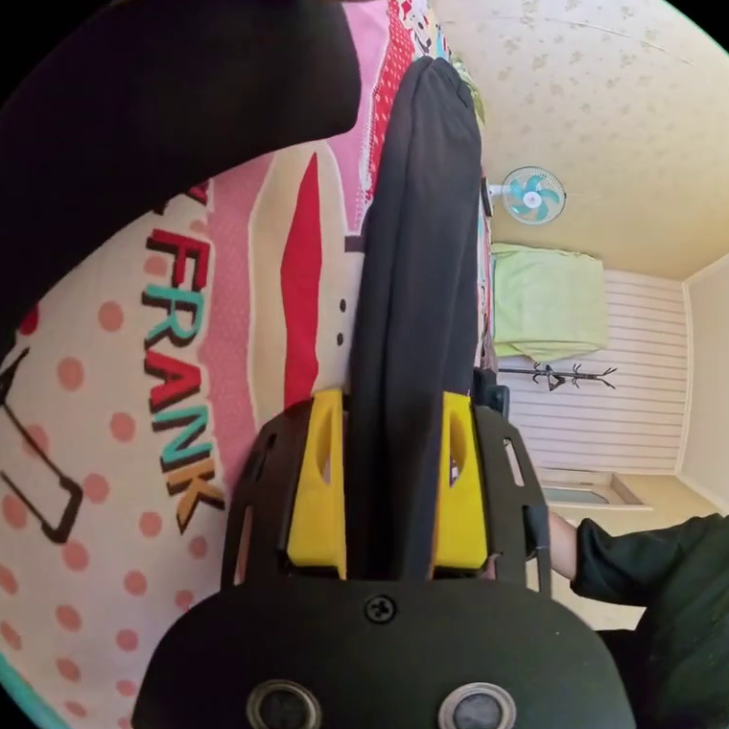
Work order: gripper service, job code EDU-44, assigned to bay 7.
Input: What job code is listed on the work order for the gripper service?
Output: EDU-44
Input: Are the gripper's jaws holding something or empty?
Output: Holding dark fabric
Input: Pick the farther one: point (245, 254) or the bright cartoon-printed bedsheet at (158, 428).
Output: point (245, 254)
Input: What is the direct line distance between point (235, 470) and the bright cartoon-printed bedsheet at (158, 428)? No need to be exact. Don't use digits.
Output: four centimetres
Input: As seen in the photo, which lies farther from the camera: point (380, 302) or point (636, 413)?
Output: point (636, 413)
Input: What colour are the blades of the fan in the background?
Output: The fan's blades are teal blue.
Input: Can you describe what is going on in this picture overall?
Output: A gripper is holding a long piece of dark fabric over a brightly printed cloth with cartoon shapes, dots and lettering. The view is turned on its side, and a room with a fan, a rack with hooks and patterned wallpaper shows in the background. Part of a person in dark clothing is visible at the right edge.
